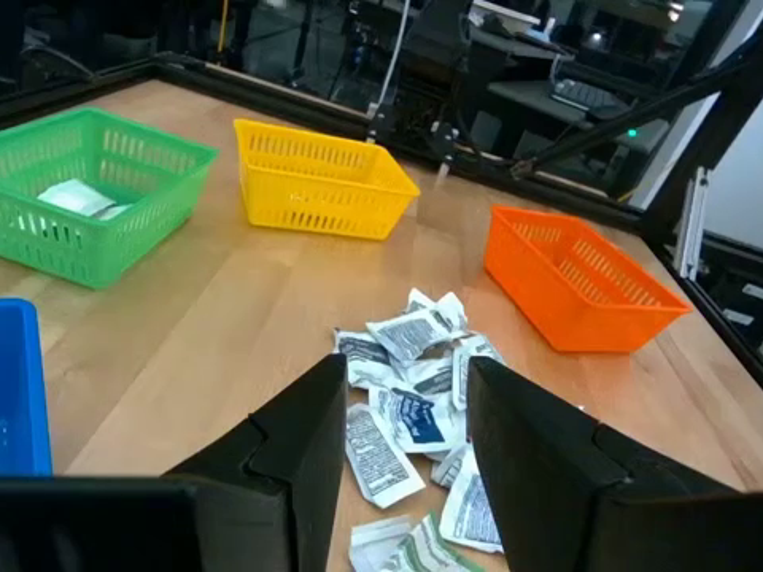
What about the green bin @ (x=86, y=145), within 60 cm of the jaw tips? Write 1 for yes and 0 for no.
1
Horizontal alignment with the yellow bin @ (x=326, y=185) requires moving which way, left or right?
left
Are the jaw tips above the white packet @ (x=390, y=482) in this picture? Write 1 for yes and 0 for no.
1
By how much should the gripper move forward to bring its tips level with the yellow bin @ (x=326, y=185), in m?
0.318 m
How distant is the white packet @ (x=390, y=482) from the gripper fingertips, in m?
0.150 m
